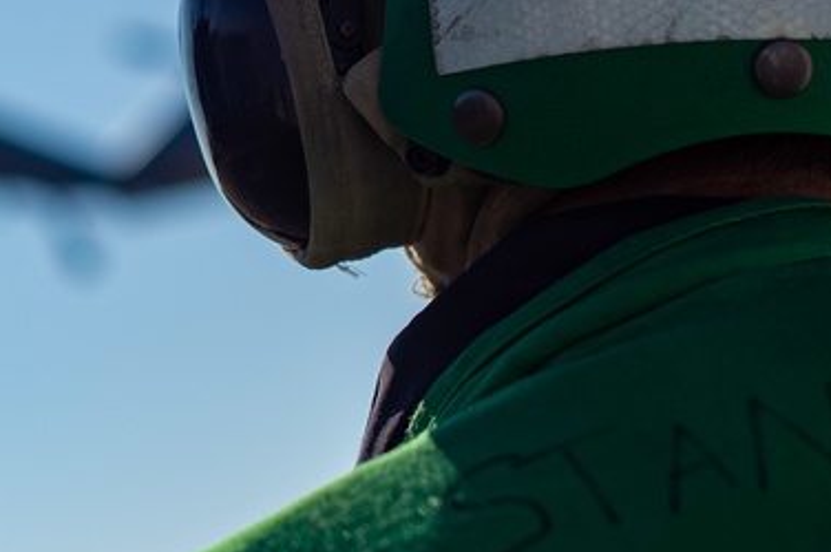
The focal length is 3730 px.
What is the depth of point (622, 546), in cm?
75.1
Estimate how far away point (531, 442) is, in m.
0.77
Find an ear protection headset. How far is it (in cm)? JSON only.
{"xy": [381, 184], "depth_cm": 96.5}
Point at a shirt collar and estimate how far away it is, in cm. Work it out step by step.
Position in the image: (498, 299)
Opposite edges: (361, 440), (728, 202)
Size in pixels = sqrt((728 - 361)^2 + (440 - 202)^2) = 437 px
True size: about 10.2 cm
Distance = focal length * true size / size in pixels = 3730 * 10.2 / 437 = 87.1 cm
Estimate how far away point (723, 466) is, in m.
0.76
